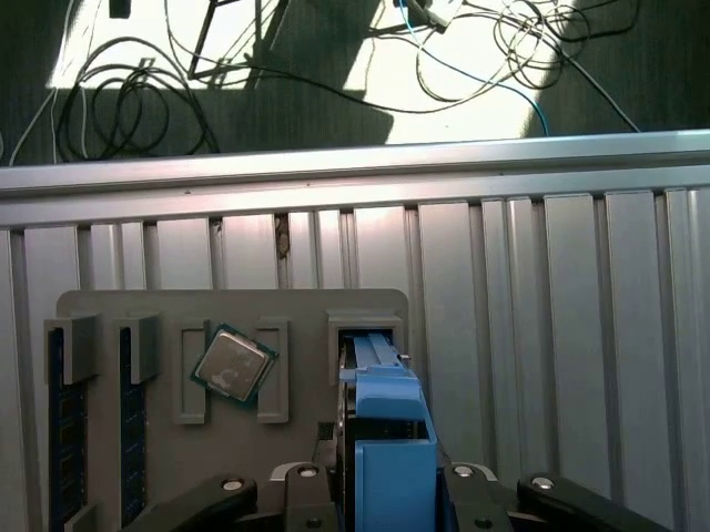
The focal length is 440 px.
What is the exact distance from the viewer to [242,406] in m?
0.25

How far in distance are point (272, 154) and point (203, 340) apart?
11.8cm

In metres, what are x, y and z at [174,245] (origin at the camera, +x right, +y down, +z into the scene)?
(-0.110, -0.016, 0.267)

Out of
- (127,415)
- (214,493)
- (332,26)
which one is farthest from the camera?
(332,26)

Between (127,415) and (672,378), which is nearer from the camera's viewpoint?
(127,415)

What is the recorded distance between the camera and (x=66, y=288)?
0.26 m

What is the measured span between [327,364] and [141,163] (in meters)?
0.17

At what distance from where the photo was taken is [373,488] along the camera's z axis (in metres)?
0.11

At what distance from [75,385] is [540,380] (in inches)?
10.84

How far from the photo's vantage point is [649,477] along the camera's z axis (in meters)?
0.28

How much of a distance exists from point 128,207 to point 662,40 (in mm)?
1287

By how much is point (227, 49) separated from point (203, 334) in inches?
37.85

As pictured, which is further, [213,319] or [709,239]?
[709,239]

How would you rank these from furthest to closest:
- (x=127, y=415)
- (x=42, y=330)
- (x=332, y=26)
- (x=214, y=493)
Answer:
(x=332, y=26)
(x=42, y=330)
(x=127, y=415)
(x=214, y=493)

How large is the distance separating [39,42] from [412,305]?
48.61 inches

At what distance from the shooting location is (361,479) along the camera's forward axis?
108 millimetres

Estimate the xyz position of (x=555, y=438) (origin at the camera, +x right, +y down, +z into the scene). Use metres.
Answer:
(0.126, 0.105, 0.274)

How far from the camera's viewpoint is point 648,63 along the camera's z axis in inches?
41.17

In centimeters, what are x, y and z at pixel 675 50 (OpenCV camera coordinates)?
(77.4, -53.6, 104.9)

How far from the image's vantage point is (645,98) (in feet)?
3.42

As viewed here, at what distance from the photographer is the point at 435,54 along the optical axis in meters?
1.01

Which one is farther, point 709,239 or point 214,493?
point 709,239

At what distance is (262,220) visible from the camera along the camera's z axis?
0.881 ft
